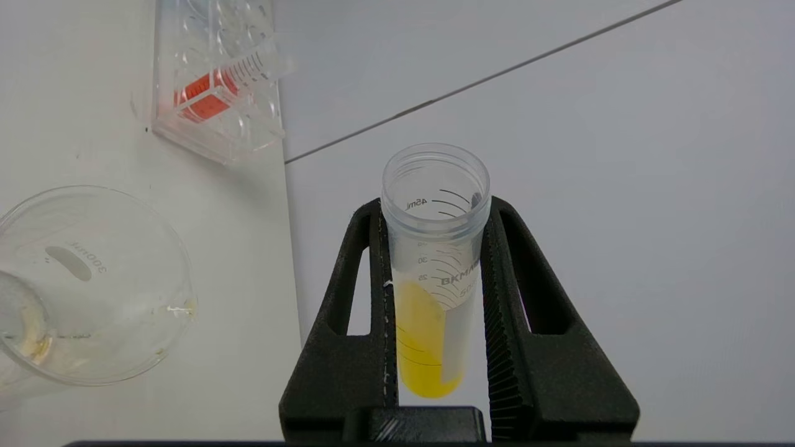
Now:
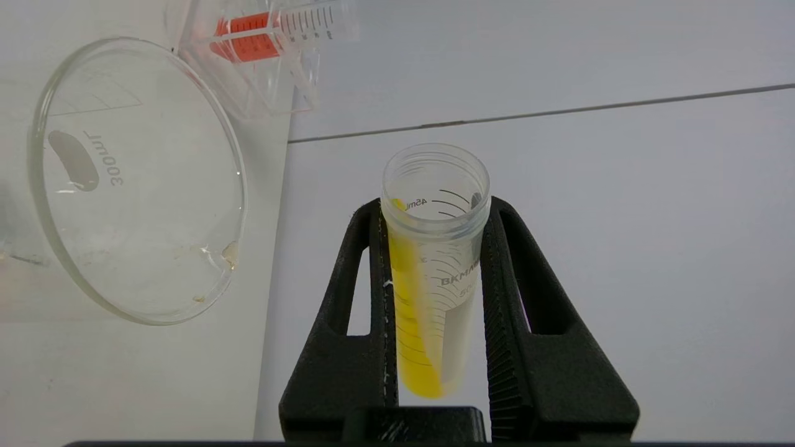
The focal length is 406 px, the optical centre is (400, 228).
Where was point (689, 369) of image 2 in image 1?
[690, 295]
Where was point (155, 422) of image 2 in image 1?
[211, 430]
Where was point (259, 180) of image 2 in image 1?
[263, 208]
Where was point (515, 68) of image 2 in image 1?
[472, 31]
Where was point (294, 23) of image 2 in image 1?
[233, 75]
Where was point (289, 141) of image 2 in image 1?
[286, 162]
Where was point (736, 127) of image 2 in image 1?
[712, 26]
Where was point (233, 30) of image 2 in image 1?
[189, 96]
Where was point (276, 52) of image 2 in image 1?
[226, 105]
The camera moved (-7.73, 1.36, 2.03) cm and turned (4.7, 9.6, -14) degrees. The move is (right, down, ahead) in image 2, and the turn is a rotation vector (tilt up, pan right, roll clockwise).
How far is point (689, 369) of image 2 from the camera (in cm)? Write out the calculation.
In image 1: (690, 295)
Lens distortion: small
With the camera's turn undone = (690, 295) rotated by (-4.7, -9.6, 14) degrees = (577, 378)
Disparity in x = 577 - 689 = -112 px
Pixels from centre = 577 - 400 = 177 px
Depth = (focal length * move right - pixels from centre * move ahead) / disparity = (406 * (-7.73) - 177 * 2.03) / (-112) = (-3138.38 - 359.31) / (-112) = -3497.69 / (-112) = 31.2 cm
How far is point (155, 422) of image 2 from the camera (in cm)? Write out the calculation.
In image 1: (211, 430)
Lens distortion: small
With the camera's turn undone = (211, 430) rotated by (-4.7, -9.6, 14) degrees = (52, 429)
Disparity in x = 52 - 155 = -103 px
Pixels from centre = 52 - 400 = -348 px
Depth = (focal length * move right - pixels from centre * move ahead) / disparity = (406 * (-7.73) - (-348) * 2.03) / (-103) = (-3138.38 - (-706.44)) / (-103) = -2431.94 / (-103) = 23.6 cm
